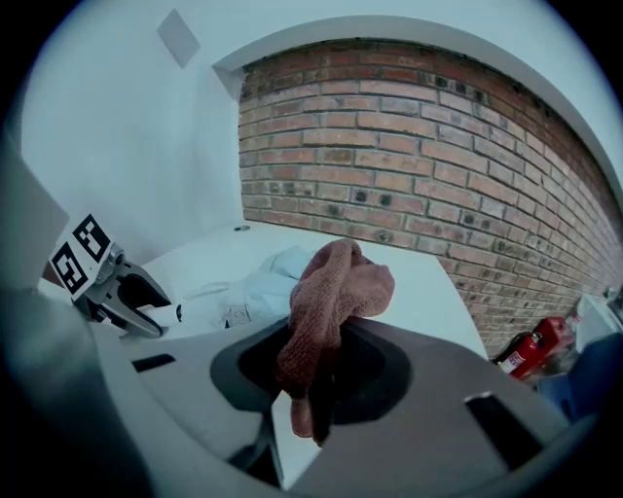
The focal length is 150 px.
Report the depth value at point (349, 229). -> Roughly 508 millimetres.
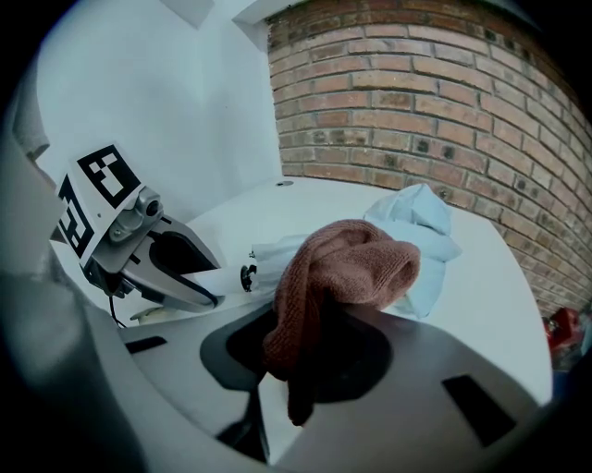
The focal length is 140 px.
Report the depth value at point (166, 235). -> Roughly 132 millimetres.
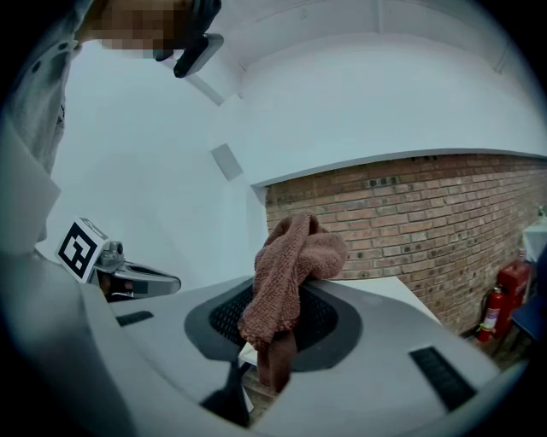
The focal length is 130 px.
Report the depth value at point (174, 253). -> Roughly 514 millimetres.
